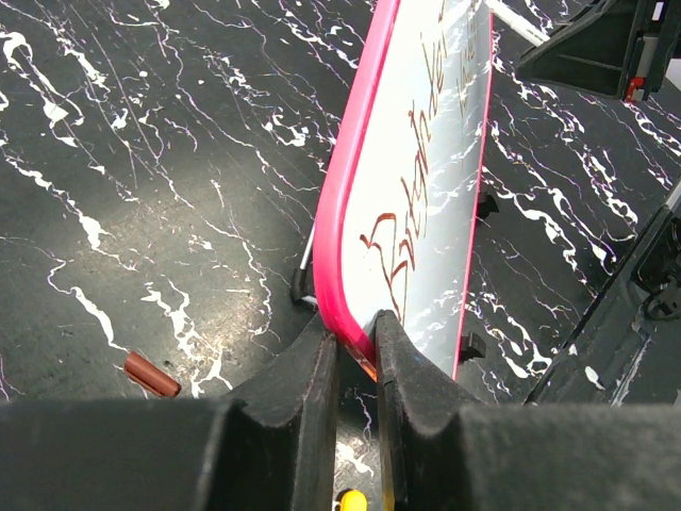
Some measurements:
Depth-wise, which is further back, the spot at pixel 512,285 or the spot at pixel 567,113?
the spot at pixel 567,113

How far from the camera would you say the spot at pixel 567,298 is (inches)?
17.7 inches

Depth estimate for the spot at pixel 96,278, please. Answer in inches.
13.6 inches

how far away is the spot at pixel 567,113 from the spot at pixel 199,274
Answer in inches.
18.6 inches

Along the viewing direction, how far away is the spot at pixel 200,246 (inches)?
14.7 inches

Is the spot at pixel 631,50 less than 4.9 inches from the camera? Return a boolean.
false

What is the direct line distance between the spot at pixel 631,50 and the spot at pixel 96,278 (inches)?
15.9 inches

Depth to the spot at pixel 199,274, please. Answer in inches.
14.4 inches

